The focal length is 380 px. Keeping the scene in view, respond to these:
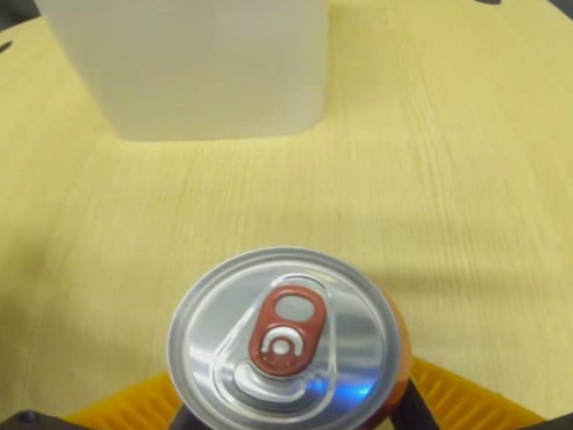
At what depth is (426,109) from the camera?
0.257 m

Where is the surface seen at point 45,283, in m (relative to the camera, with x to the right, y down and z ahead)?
(-0.165, 0.055, 0.209)

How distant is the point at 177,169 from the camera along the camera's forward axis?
9.88 inches

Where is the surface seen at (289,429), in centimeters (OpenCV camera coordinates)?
(0.0, 6.8, 8.8)

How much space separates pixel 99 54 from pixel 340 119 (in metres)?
0.176

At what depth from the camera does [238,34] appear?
183 mm

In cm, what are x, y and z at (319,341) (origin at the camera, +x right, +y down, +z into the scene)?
(0.9, 4.0, 9.8)

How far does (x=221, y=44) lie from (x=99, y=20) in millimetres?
78

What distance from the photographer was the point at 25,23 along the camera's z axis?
53.9 centimetres

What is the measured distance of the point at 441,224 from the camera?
0.203 m

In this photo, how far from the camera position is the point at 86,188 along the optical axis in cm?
25.1

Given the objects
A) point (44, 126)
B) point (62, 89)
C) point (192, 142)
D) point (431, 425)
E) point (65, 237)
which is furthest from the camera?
point (62, 89)

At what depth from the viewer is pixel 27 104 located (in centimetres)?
33.4

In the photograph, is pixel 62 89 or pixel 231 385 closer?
pixel 231 385

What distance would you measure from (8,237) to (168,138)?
0.534 feet

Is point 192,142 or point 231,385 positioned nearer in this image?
point 231,385

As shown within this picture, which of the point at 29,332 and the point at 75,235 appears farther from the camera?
the point at 75,235

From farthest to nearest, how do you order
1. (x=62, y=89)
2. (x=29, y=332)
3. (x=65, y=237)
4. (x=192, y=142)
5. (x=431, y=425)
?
(x=62, y=89) → (x=192, y=142) → (x=65, y=237) → (x=29, y=332) → (x=431, y=425)

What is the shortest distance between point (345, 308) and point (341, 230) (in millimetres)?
108

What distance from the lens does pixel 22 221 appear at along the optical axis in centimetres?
24.1

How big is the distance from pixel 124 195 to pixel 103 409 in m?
0.181

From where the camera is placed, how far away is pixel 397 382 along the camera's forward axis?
93 mm

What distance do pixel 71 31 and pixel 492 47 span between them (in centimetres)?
37.6
